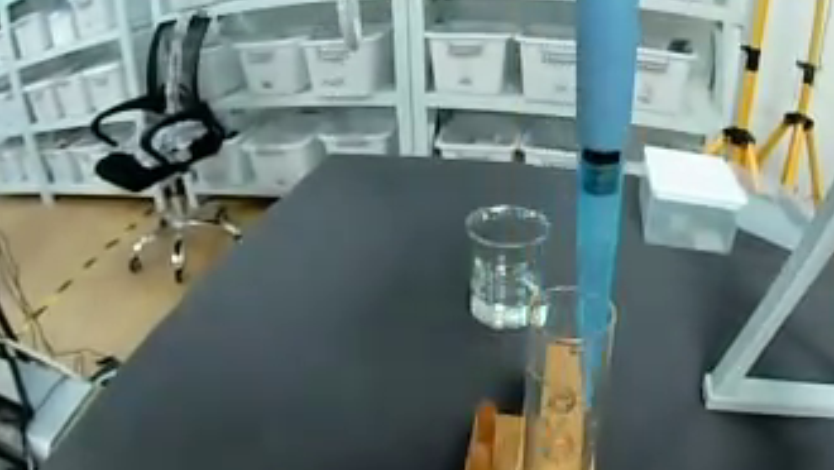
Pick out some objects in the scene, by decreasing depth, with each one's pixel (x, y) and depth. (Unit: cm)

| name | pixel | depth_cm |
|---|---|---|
| white storage bin | [547, 142] | 206.7 |
| white storage bin | [350, 132] | 205.5 |
| white storage bin | [466, 137] | 201.4 |
| white storage bin | [281, 152] | 200.6 |
| white storage bin | [274, 66] | 181.8 |
| white storage bin | [332, 69] | 176.2 |
| white storage bin | [466, 56] | 170.2 |
| black office chair | [185, 132] | 168.8 |
| white storage bin | [547, 59] | 161.6 |
| white storage bin | [663, 74] | 158.5 |
| white storage bin | [688, 200] | 50.9 |
| glass beaker | [509, 241] | 41.8 |

